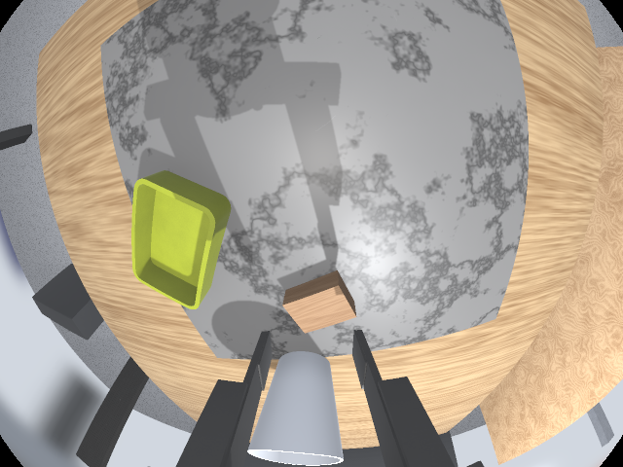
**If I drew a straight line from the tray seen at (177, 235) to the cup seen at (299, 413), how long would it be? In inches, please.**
Close to 7.1 inches.

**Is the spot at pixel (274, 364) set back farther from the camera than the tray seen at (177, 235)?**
yes

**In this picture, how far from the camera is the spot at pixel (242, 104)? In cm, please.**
It's about 12.8 centimeters away.

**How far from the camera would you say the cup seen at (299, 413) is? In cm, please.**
Its depth is about 15.1 centimeters.

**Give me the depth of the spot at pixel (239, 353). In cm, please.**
Its depth is about 23.5 centimeters.

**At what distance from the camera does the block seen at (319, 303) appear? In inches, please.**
That's 6.6 inches.

